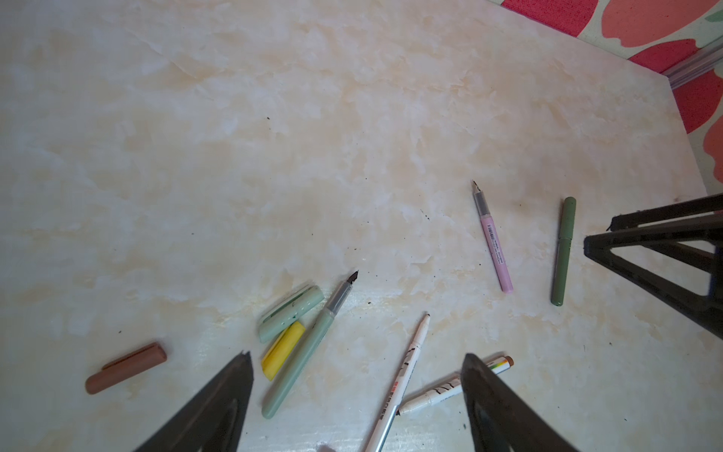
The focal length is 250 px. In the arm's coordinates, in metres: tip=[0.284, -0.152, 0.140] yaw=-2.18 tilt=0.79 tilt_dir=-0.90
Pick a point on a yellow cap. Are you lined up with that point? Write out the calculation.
Yellow cap: pixel (290, 336)
Where the gripper would land if lowered vertically: (311, 331)
Gap right in the image: about -0.016 m
Gap up in the image: about -0.003 m
Image right, in the arm's axes = (cos(yaw), sin(yaw)) = (cos(-2.18), sin(-2.18)) = (-0.572, -0.820)
Image up, in the arm's axes = (-sin(yaw), cos(yaw)) = (0.820, -0.572)
Move = gap right * image right + gap up * image up = -0.016 * (-0.572, -0.820) + (-0.003) * (0.820, -0.572) = (0.007, 0.015) m
Goal = tip + move = (0.284, -0.152) + (0.007, 0.015) = (0.291, -0.137) m
Length of the move = sqrt(0.007^2 + 0.015^2) = 0.017 m
Lined up (within 0.02 m)? 0.017 < 0.02, so yes
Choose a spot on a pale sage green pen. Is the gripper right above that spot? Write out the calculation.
Pale sage green pen: pixel (290, 372)
Where the gripper would land if lowered vertically: (311, 331)
Gap right in the image: about -0.015 m
Gap up in the image: about -0.028 m
Image right, in the arm's axes = (cos(yaw), sin(yaw)) = (cos(-2.18), sin(-2.18)) = (-0.572, -0.820)
Image up, in the arm's axes = (-sin(yaw), cos(yaw)) = (0.820, -0.572)
Move = gap right * image right + gap up * image up = -0.015 * (-0.572, -0.820) + (-0.028) * (0.820, -0.572) = (-0.014, 0.028) m
Goal = tip + move = (0.284, -0.152) + (-0.014, 0.028) = (0.270, -0.124) m
Length of the move = sqrt((-0.014)^2 + 0.028^2) = 0.031 m
Lined up (within 0.02 m)? 0.031 >= 0.02, so no
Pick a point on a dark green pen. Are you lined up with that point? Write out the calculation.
Dark green pen: pixel (568, 208)
Where the gripper would land if lowered vertically: (311, 331)
Gap right in the image: about 0.330 m
Gap up in the image: about 0.130 m
Image right, in the arm's axes = (cos(yaw), sin(yaw)) = (cos(-2.18), sin(-2.18)) = (-0.572, -0.820)
Image up, in the arm's axes = (-sin(yaw), cos(yaw)) = (0.820, -0.572)
Move = gap right * image right + gap up * image up = 0.330 * (-0.572, -0.820) + 0.130 * (0.820, -0.572) = (-0.082, -0.345) m
Goal = tip + move = (0.284, -0.152) + (-0.082, -0.345) = (0.202, -0.497) m
Length of the move = sqrt((-0.082)^2 + (-0.345)^2) = 0.355 m
Lined up (within 0.02 m)? 0.355 >= 0.02, so no
